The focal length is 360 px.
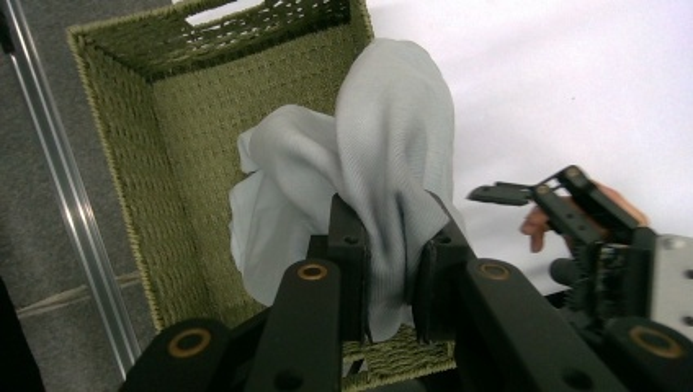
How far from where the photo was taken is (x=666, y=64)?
41.4 cm

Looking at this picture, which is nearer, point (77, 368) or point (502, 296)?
point (502, 296)

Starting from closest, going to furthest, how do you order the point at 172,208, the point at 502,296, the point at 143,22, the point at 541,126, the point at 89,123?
the point at 502,296 → the point at 143,22 → the point at 172,208 → the point at 541,126 → the point at 89,123

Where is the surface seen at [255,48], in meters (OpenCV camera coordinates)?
(-0.105, -0.171, 0.409)

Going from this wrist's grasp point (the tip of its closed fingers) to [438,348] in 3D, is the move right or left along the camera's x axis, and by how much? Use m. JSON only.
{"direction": "right", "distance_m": 0.076}

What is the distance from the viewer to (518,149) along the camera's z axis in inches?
16.61

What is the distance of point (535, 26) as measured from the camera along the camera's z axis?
1.355 ft

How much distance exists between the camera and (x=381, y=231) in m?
0.094

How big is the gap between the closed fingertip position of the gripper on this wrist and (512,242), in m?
0.370

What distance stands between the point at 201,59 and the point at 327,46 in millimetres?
145

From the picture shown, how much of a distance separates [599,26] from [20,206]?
4.828ft

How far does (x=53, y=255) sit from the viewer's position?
1085 millimetres

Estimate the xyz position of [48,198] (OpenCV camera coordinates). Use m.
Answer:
(-0.912, 0.006, 1.074)

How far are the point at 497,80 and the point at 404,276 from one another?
39.6 centimetres

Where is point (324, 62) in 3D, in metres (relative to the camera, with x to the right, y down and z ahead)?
(-0.026, -0.155, 0.412)

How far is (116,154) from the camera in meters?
0.318

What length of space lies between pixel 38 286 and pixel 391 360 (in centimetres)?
126.4

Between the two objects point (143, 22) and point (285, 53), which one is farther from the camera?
point (285, 53)

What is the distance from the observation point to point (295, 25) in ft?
1.291

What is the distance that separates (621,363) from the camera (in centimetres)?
5.5

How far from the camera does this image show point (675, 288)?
0.180 m

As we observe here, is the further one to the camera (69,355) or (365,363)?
(69,355)

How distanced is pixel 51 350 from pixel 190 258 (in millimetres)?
1115

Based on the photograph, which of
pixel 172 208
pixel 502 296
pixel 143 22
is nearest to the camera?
pixel 502 296

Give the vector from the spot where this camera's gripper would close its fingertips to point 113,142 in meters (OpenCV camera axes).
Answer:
(-0.221, -0.056, 0.206)

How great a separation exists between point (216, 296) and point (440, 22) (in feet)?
1.379

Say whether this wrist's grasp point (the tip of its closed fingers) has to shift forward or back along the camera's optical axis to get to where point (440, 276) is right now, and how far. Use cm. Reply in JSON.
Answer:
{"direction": "back", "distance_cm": 3.1}
